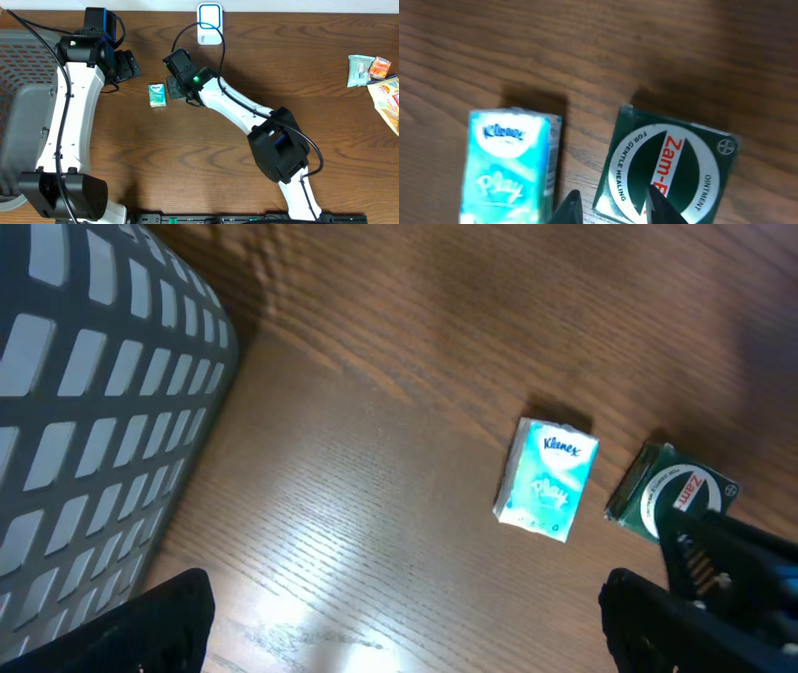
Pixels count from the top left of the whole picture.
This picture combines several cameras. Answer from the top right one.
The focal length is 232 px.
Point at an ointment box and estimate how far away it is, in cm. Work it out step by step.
Location: (687, 160)
Opposite edges: (606, 159), (722, 192)
Size in pixels = sqrt((722 - 606)**2 + (192 - 159)**2) = 121 px
Actual size ~ 6.1 cm
Distance = focal length * actual size / size in pixels = 232 * 6.1 / 121 = 11.7 cm
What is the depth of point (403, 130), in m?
0.190
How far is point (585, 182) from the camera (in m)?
0.156
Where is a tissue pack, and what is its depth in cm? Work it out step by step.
Location: (509, 170)
Opposite edges: (465, 168), (555, 178)
Size in pixels = sqrt((555 - 465)**2 + (178 - 168)**2) = 91 px
Actual size ~ 5.4 cm
Distance = focal length * actual size / size in pixels = 232 * 5.4 / 91 = 13.8 cm
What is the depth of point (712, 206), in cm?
11.6
